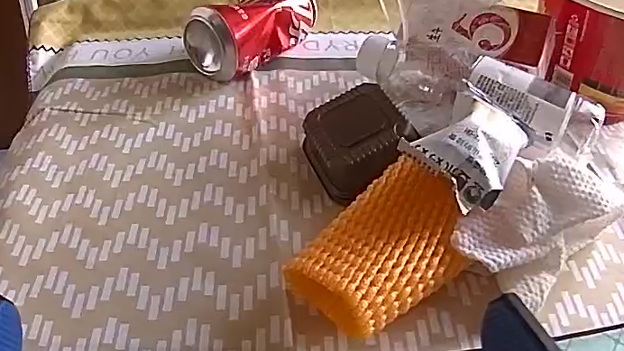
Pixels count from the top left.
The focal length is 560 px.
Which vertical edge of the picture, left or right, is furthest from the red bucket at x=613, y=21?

Left.

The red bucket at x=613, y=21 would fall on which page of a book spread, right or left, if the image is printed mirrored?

Left.

